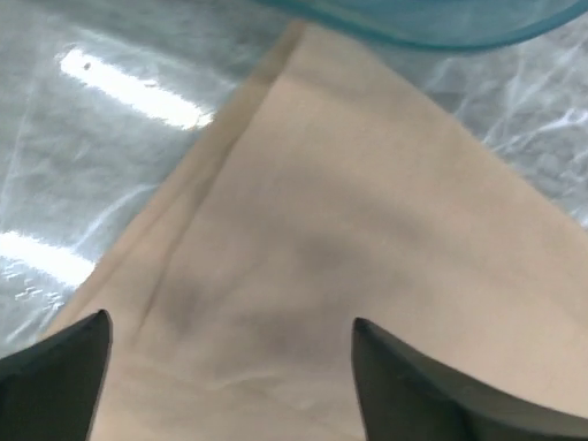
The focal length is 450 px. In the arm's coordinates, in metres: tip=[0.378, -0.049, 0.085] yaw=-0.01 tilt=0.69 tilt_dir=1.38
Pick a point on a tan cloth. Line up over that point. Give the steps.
Tan cloth: pixel (353, 203)
Where the gripper would land: (215, 278)
Offset right in the picture ≈ 0.067 m
Offset up in the picture ≈ 0.037 m
Picture right, in the arm's axes = (cos(yaw), sin(yaw)) = (cos(-0.01), sin(-0.01)) = (1.000, -0.010)
Picture up, in the arm's axes = (-sin(yaw), cos(yaw)) = (0.010, 1.000)
Move = offset right × picture right + offset up × picture up = 0.067 × (1.000, -0.010) + 0.037 × (0.010, 1.000) = (0.067, 0.036) m
Target = tip + move = (0.378, -0.049) + (0.067, 0.036) = (0.445, -0.013) m
Length of the move = √(0.067² + 0.036²) = 0.076 m
Lined up to begin with (within 0.02 m)? 0.076 ≥ 0.02, so no
